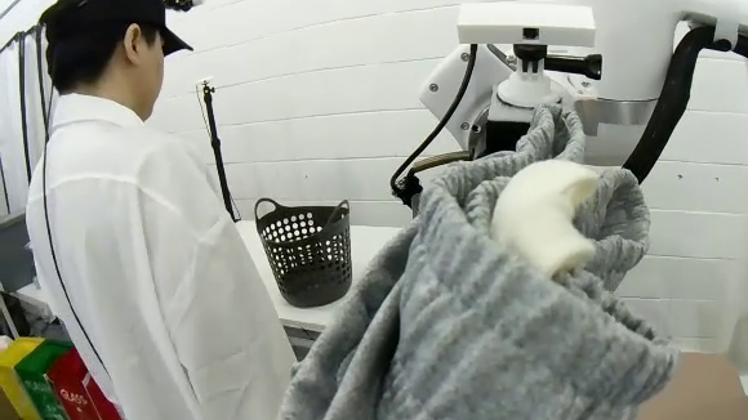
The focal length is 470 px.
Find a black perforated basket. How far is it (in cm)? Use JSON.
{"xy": [314, 238], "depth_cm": 105.5}
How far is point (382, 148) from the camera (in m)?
1.821
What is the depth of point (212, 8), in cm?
175.7
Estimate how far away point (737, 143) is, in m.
1.388
